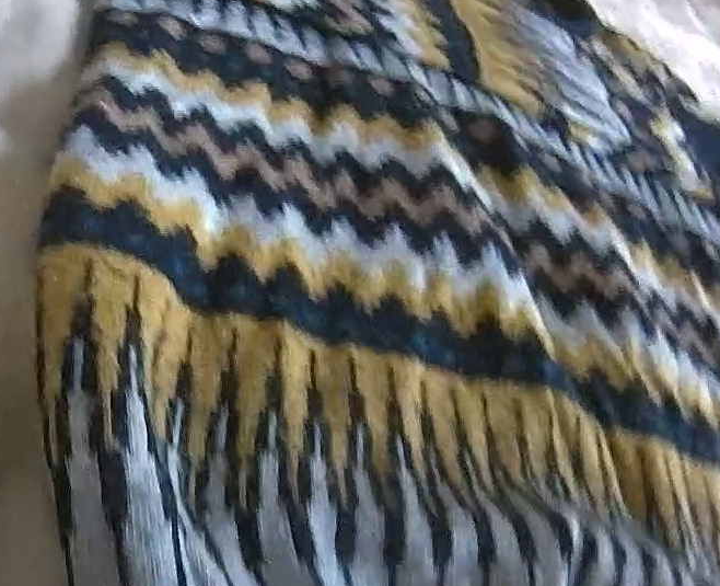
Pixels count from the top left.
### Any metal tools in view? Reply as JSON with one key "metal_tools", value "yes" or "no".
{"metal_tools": "no"}

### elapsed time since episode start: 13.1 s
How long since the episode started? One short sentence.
It's been 13.1 s since the episode started.

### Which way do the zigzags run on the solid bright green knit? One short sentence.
The knit isn't solid bright green; it's patterned in mustard yellow, dark navy, pale grey and brown.

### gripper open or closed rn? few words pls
Can't tell, no gripper visible

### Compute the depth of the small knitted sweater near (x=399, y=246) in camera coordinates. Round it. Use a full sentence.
Measured from the camera, the small knitted sweater near (x=399, y=246) is 10 inches away.

